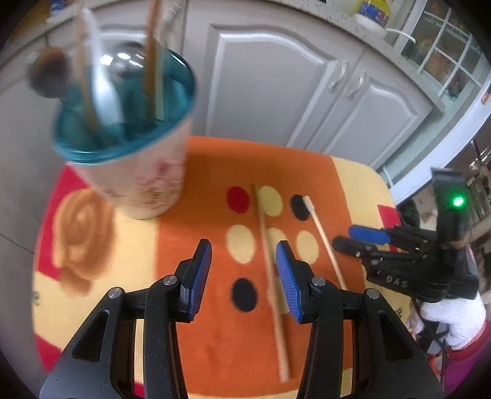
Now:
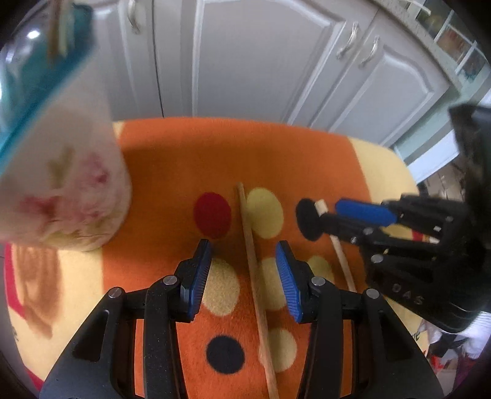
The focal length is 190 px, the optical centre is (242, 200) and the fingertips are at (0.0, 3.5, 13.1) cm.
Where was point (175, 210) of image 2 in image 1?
[213, 195]
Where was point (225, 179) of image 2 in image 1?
[245, 179]
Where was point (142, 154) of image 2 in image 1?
[191, 157]
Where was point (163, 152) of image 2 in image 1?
[204, 159]
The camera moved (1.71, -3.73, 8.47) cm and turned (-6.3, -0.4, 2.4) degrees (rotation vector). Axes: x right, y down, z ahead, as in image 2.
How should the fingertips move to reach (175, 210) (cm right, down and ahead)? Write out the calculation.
Match in image 1: (213, 195)
Lens distortion: too large to triangulate
Depth ~ 13.7 cm
Right of the camera ~ -5.1 cm
Down from the camera ~ 0.7 cm
Offset = (right, down, depth) - fingertips = (-5.1, 0.7, 13.7) - (0.0, 3.5, 13.1) = (-5.1, -2.8, 0.6) cm
Would closing now pinch that exact spot? no
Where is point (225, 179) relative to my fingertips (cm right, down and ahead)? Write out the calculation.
Match in image 1: (245, 179)
Lens distortion: small
Corrected for the turn = (245, 179) rotated by (6.3, 0.4, -2.4) degrees = (245, 157)
Disparity in y = 157 - 179 = -22 px
Pixels from centre = 157 - 200 = -43 px
Depth = (focal length * move down - pixels from centre * move ahead) / disparity = (190 * (-3.73) - (-43) * 8.47) / (-22) = (-708.7 - (-364.21)) / (-22) = -344.49 / (-22) = 15.7 cm
Right of the camera = (x - centre x) * depth / focal length = (225 - 242) * 15.7 / 190 = -1.4 cm
Down from the camera = (y - centre y) * depth / focal length = (179 - 200) * 15.7 / 190 = -1.7 cm
Offset = (right, down, depth) - fingertips = (-1.4, -1.7, 15.7) - (0.0, 3.5, 13.1) = (-1.4, -5.2, 2.6) cm
Would closing now pinch that exact spot? no
